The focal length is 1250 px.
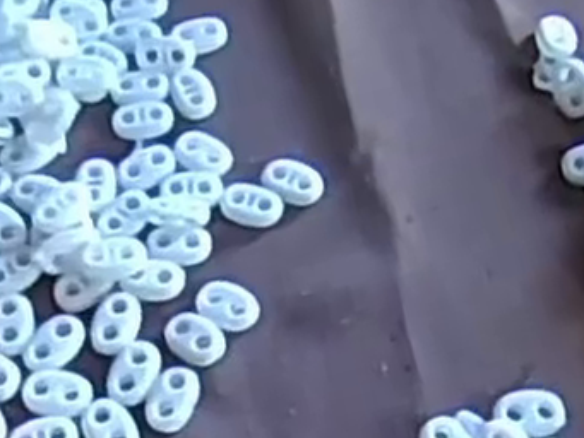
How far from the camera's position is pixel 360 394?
1.351ft

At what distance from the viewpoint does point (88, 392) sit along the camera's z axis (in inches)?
16.22

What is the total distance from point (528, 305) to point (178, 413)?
0.406 ft

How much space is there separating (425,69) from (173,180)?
10.8 centimetres

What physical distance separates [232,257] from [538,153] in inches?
4.74

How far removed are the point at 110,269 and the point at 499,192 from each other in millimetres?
141

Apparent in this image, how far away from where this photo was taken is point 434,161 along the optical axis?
460 mm

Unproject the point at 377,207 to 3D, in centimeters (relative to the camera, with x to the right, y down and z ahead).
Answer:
(3.1, -0.4, 45.0)

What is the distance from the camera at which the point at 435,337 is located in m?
0.42

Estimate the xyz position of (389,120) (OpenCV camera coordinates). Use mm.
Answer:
(37, -37, 469)

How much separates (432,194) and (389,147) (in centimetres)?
2.5

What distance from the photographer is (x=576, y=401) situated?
1.336ft

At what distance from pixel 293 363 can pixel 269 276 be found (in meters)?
0.03

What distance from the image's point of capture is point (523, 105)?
0.47 meters

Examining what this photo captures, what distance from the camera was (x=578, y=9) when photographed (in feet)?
1.65

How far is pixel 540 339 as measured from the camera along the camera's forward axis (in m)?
0.42

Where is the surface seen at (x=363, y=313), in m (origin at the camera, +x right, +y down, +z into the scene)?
(0.024, 0.032, 0.426)

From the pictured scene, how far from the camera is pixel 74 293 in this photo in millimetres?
431
